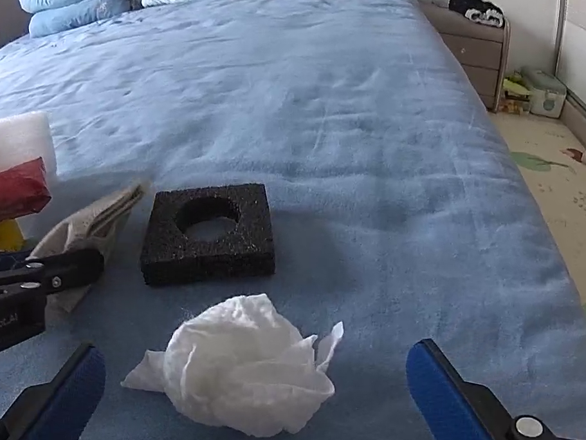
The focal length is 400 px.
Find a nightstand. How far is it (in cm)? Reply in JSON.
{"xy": [475, 46], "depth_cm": 131.8}
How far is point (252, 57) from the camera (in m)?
0.531
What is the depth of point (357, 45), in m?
0.550
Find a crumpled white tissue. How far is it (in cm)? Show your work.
Location: (249, 372)
Opposite edges: (171, 336), (333, 395)
Size in pixels = sqrt((333 - 171)^2 + (395 - 336)^2) = 172 px
Physical size: about 5.4 cm
Depth = focal length * physical size / size in pixels = 400 * 5.4 / 172 = 12.6 cm
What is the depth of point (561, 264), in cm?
19.2
